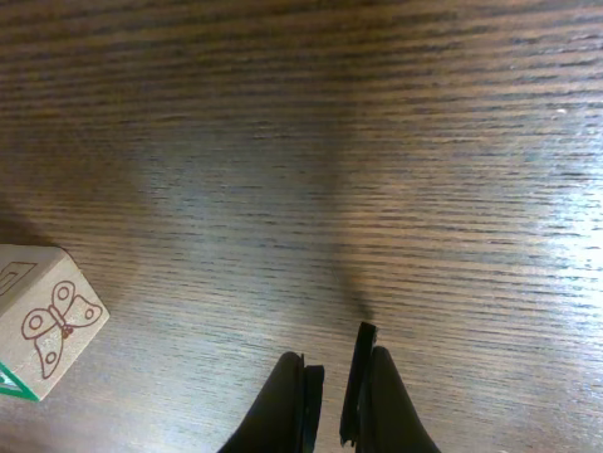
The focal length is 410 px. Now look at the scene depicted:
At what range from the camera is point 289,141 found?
0.244 feet

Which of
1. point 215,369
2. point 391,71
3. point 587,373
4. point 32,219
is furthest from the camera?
point 215,369

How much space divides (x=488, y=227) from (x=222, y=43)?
0.056 meters

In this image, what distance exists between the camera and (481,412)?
109 mm

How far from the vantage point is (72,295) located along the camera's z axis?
0.386 feet

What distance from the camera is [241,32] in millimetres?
65

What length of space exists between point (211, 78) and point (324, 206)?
32 millimetres

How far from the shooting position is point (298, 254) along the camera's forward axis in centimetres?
9.2

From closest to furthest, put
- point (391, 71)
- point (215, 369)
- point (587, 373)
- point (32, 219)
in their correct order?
point (391, 71), point (587, 373), point (32, 219), point (215, 369)

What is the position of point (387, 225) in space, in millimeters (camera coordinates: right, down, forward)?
(17, 0, 80)

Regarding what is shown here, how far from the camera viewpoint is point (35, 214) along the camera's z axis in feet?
0.361

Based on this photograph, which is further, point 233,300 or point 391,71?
point 233,300

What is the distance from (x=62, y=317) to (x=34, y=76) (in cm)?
6.6

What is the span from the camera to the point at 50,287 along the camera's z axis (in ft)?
0.363

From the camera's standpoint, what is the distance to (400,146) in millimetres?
69

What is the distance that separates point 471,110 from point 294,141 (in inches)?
1.18

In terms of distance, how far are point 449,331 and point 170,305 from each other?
0.076 m

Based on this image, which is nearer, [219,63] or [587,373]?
[219,63]

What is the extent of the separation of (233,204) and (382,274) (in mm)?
36

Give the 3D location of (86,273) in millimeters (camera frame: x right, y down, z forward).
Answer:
(-64, 14, 121)

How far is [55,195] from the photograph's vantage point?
0.103 m

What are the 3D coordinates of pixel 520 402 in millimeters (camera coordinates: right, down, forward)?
(56, 45, 102)

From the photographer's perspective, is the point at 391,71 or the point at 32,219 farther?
the point at 32,219
